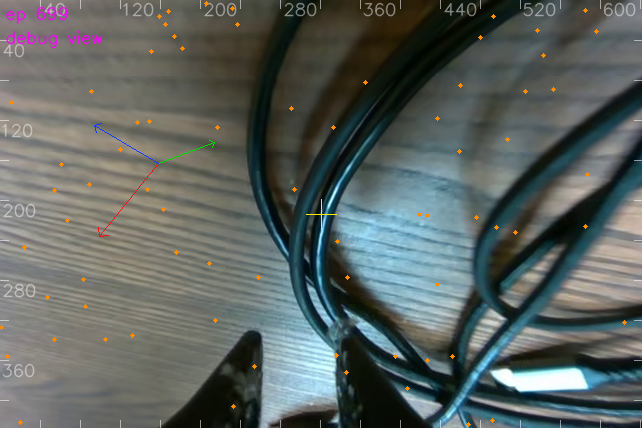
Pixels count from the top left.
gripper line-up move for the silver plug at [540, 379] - right 83 mm / down 37 mm
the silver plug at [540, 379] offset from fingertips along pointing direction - 23 mm
